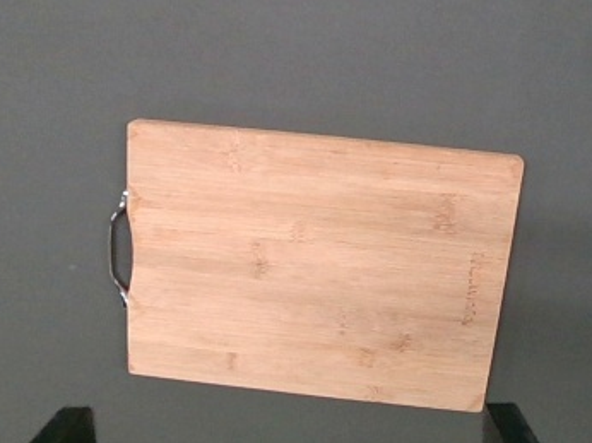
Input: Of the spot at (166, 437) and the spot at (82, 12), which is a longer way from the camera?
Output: The spot at (166, 437)
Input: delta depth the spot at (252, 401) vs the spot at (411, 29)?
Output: 11.3 cm
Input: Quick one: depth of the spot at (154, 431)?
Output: 66.0 cm
